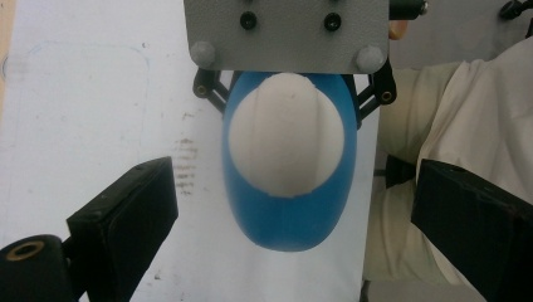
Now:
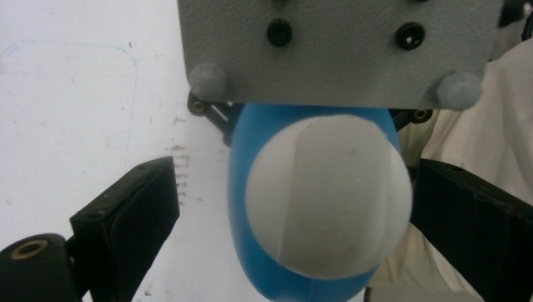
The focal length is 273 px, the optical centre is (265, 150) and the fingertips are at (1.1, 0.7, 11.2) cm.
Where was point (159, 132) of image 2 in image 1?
[169, 126]
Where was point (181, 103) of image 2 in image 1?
[190, 99]
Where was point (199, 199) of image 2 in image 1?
[206, 189]
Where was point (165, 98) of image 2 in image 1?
[175, 95]
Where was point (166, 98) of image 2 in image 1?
[176, 95]
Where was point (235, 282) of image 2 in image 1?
[239, 267]
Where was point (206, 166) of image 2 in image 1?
[212, 158]
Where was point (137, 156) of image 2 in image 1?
[149, 149]
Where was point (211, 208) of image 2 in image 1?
[218, 197]
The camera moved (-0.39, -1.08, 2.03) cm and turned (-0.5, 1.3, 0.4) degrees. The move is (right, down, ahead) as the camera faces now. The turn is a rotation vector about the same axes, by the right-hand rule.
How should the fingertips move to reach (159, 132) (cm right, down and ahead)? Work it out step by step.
In image 1: (169, 126)
Lens distortion: small
Corrected for the turn = (169, 126) rotated by (0.5, -1.3, -0.4) degrees = (162, 124)
Parallax in y = 124 - 132 = -8 px, too small to triangulate
Depth by eye ≈ 32.5 cm
Right of the camera = (x - centre x) × depth / focal length = (159 - 265) × 32.5 / 273 = -12.6 cm
Down from the camera = (y - centre y) × depth / focal length = (132 - 150) × 32.5 / 273 = -2.1 cm
From the fingertips = (right, down, depth) - fingertips = (-12.6, -2.1, 32.5) - (1.1, 0.7, 11.2) = (-13.7, -2.8, 21.3) cm
Between the fingers? no
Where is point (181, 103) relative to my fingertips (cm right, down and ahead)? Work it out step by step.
In image 1: (190, 99)
Lens distortion: small
Corrected for the turn = (190, 99) rotated by (0.5, -1.3, -0.4) degrees = (183, 97)
Parallax in y = 97 - 103 = -6 px, too small to triangulate
Depth by eye ≈ 32.3 cm
Right of the camera = (x - centre x) × depth / focal length = (181 - 265) × 32.3 / 273 = -9.9 cm
Down from the camera = (y - centre y) × depth / focal length = (103 - 150) × 32.3 / 273 = -5.6 cm
From the fingertips = (right, down, depth) - fingertips = (-9.9, -5.6, 32.3) - (1.1, 0.7, 11.2) = (-11.0, -6.3, 21.1) cm
Between the fingers? no
